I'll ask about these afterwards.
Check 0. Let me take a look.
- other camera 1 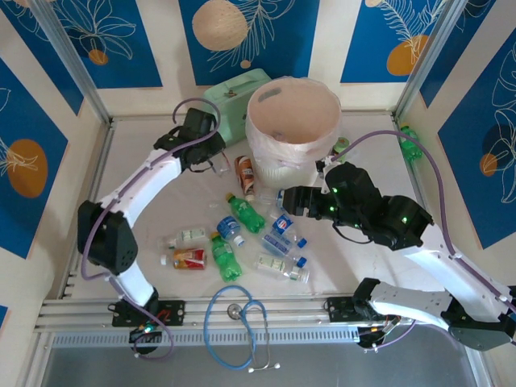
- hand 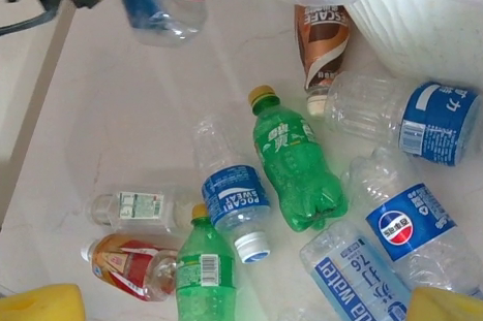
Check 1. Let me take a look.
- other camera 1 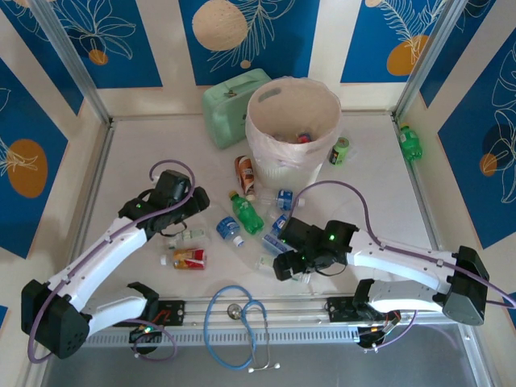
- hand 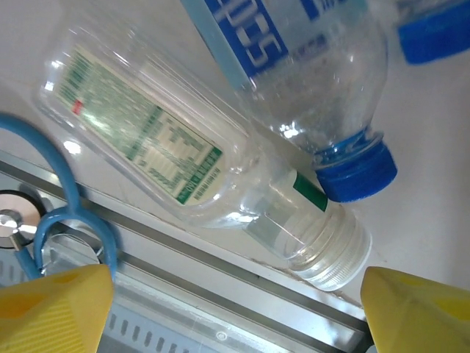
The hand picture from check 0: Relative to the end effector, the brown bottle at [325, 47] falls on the right.
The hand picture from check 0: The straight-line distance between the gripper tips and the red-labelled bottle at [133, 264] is 369 millimeters.
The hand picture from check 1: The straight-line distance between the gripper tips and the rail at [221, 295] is 120 millimeters.
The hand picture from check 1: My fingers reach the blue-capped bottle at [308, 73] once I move 24 millimeters right, 59 millimeters up and 36 millimeters forward.
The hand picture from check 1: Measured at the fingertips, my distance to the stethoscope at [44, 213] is 190 millimeters.
